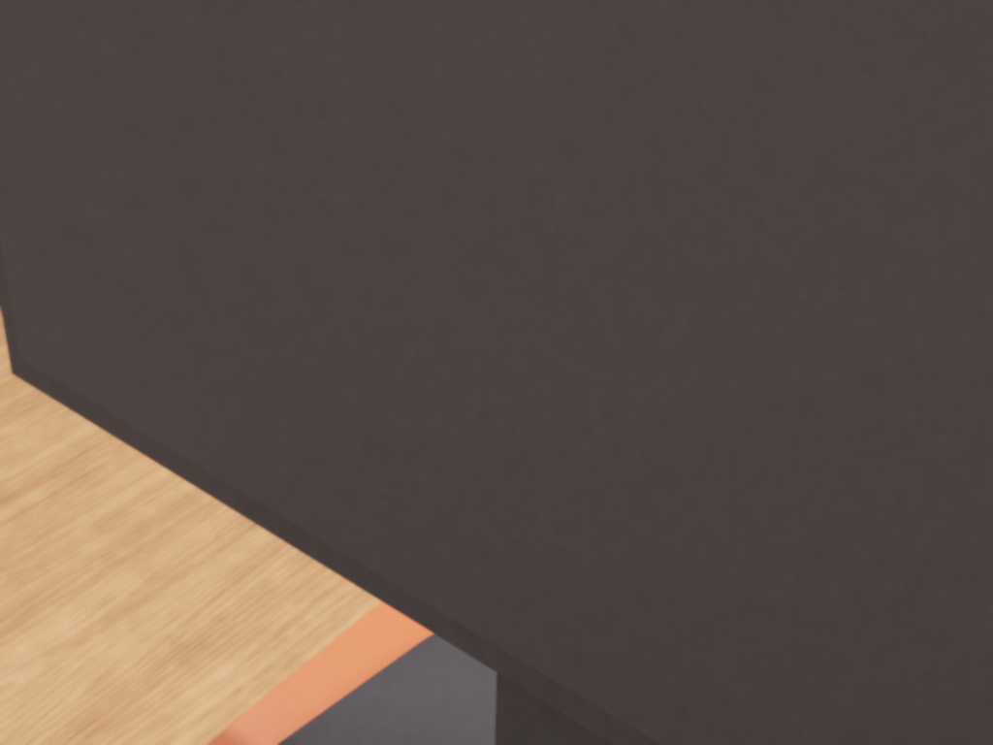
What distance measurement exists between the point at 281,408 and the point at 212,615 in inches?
47.44

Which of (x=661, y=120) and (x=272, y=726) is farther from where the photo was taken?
(x=272, y=726)

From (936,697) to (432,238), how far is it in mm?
171

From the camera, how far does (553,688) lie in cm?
44.4

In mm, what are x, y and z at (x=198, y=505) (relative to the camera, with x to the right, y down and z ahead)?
(-357, 160, 1806)

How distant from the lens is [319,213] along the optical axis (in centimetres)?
43.1

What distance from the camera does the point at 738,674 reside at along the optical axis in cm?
38.8

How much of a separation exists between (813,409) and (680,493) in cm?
5.1

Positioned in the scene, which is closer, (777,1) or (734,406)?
(777,1)

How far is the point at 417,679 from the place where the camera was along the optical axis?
0.569 metres

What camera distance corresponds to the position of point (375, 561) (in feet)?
1.573

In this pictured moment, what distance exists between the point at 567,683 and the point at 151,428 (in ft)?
0.631

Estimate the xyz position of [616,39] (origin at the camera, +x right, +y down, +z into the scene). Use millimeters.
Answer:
(27, -74, 336)

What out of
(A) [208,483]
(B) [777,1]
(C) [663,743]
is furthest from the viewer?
(A) [208,483]

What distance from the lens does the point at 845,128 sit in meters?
0.306

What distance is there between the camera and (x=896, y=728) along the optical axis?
35.9 centimetres

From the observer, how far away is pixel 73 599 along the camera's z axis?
65.15 inches

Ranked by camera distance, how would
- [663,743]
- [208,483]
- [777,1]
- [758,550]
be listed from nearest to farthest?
[777,1] → [758,550] → [663,743] → [208,483]

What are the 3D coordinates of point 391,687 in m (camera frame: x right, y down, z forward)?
(-0.039, 0.118, 0.566)

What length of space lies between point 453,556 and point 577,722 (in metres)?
0.064

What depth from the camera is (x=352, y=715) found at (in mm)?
552

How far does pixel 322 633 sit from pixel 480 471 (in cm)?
122.7

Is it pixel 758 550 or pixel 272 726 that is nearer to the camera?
pixel 758 550
